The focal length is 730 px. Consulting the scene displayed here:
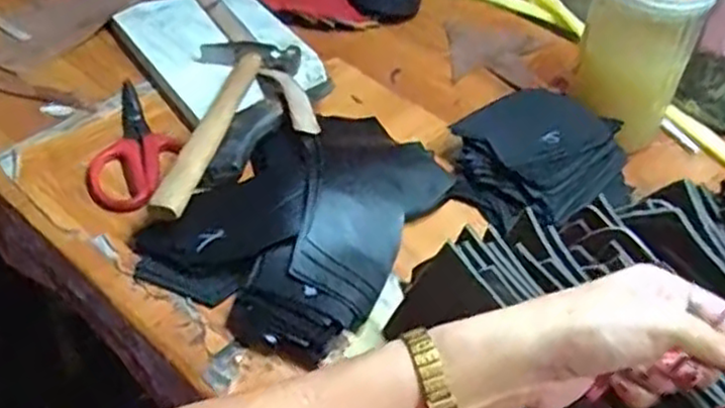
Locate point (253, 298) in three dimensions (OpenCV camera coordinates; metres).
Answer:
(-0.076, 0.066, 0.509)

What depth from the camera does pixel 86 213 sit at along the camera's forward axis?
1.905 ft

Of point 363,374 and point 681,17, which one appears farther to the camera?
point 681,17

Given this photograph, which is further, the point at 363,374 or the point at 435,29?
the point at 435,29

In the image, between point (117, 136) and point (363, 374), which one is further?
point (117, 136)

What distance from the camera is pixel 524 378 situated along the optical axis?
13.61 inches

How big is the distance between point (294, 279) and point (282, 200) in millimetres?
74

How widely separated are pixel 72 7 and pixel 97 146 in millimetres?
222

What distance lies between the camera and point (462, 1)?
872 millimetres

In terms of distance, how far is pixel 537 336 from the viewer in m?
0.34

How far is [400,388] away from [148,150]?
0.39 metres

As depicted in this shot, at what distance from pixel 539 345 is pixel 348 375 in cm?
9.0

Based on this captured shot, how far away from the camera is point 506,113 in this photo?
0.66 m

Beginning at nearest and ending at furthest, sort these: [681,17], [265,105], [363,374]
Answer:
[363,374], [681,17], [265,105]

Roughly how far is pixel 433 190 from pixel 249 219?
0.16 m

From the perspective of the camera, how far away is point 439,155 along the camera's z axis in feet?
2.16

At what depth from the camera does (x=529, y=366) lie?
0.34 metres

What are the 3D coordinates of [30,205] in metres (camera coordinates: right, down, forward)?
(-0.264, 0.001, 0.580)

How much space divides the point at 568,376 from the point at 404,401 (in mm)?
81

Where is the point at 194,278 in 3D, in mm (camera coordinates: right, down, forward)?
(-122, 54, 528)

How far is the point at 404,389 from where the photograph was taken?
33.8 centimetres

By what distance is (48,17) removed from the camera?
2.514 ft

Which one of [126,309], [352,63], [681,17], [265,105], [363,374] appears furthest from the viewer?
[352,63]
